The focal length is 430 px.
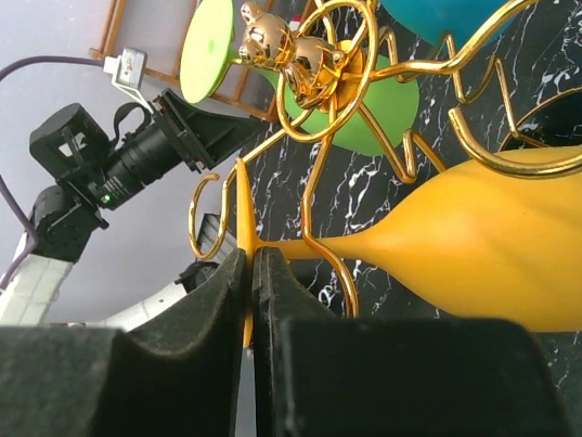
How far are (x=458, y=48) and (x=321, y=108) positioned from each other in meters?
0.145

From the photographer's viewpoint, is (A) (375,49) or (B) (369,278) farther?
(B) (369,278)

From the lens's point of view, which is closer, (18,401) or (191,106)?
(18,401)

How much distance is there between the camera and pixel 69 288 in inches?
33.54

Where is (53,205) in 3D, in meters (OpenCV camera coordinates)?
(-0.261, -0.014, 0.457)

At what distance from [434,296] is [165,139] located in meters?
0.367

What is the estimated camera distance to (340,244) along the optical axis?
0.180 m

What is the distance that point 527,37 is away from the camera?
41.6 cm

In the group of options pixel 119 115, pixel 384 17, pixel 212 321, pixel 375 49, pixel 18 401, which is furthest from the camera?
pixel 384 17

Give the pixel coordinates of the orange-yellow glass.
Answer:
(492, 235)

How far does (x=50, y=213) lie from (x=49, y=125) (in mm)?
94

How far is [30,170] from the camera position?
739 mm

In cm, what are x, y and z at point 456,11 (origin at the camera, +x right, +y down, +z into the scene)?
(10.3, -12.8, 26.2)

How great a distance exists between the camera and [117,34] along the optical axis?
28.21 inches

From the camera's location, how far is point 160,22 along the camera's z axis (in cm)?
74.9

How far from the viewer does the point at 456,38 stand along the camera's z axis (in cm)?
27.9

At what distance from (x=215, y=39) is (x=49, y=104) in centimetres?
59.1

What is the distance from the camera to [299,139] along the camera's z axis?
0.649 ft
